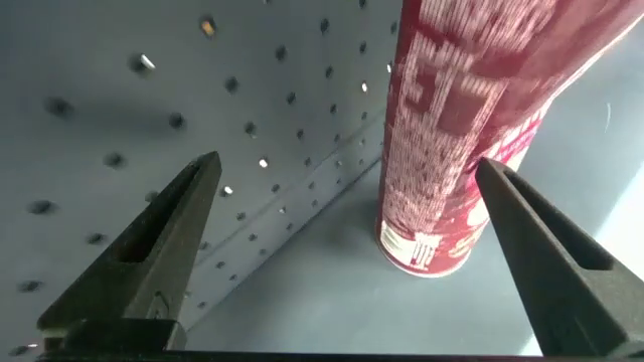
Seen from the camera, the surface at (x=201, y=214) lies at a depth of 10.7 centimetres.
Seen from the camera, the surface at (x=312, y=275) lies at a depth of 22.4 centimetres.
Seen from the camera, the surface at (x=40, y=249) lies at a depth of 10.1 centimetres.
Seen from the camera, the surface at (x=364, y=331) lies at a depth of 20.4 centimetres.
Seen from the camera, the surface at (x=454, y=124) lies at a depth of 11.4 centimetres.
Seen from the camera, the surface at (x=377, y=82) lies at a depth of 19.4 centimetres.
